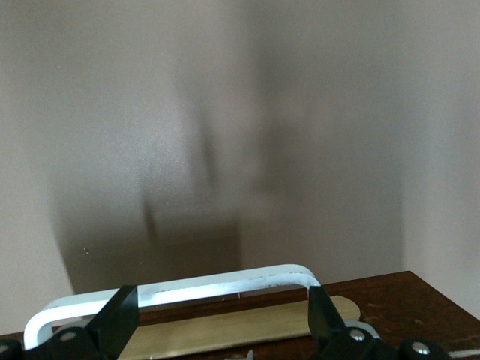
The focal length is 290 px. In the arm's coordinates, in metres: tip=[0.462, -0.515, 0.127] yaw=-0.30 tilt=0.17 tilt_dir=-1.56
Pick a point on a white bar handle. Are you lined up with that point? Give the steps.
White bar handle: pixel (225, 283)
Going straight down, the gripper lands at: (224, 293)
Offset right in the picture: about 0.000 m
Offset up in the picture: about 0.006 m
Picture right, in the arm's axes = (cos(yaw), sin(yaw)) = (cos(-0.30), sin(-0.30)) = (0.955, -0.296)
Picture up, in the arm's axes = (-sin(yaw), cos(yaw)) = (0.296, 0.955)
Move = offset right * picture right + offset up * picture up = 0.000 * (0.955, -0.296) + 0.006 * (0.296, 0.955) = (0.002, 0.006) m
Goal = tip + move = (0.462, -0.515) + (0.002, 0.006) = (0.464, -0.509) m
Length of the move = sqrt(0.002^2 + 0.006^2) = 0.006 m
Lined up (within 0.02 m)? 0.006 < 0.02, so yes
